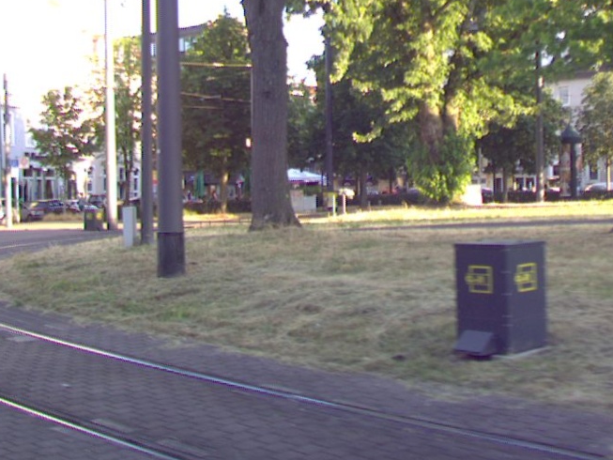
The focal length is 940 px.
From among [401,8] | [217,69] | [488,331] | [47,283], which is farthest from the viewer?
[217,69]

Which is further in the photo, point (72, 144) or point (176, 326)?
point (72, 144)

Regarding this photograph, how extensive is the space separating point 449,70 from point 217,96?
640 inches

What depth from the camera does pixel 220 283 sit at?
1216cm

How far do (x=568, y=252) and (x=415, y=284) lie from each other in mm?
3359

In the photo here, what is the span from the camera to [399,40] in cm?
4202

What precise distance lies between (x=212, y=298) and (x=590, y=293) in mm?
4540

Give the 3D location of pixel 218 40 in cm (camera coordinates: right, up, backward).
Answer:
(-497, 1053, -5354)

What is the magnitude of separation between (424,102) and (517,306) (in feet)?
108

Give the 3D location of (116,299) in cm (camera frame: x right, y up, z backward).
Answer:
(-243, -86, -1228)

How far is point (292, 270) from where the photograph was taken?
41.1ft

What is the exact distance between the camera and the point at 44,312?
12.3 m

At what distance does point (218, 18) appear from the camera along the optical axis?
5394cm

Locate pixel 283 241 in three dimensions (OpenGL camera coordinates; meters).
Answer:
(-0.37, -0.20, -16.45)

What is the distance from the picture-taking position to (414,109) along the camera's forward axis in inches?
1573

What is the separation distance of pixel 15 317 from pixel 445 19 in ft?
93.0

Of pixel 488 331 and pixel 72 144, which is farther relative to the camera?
pixel 72 144

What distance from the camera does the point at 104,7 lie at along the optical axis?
1508 inches

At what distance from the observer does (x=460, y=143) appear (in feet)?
130

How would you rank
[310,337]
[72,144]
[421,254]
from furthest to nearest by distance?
1. [72,144]
2. [421,254]
3. [310,337]

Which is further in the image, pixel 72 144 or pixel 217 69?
pixel 72 144

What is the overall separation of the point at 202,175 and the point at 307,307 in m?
47.9

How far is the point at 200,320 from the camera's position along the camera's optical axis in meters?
10.2
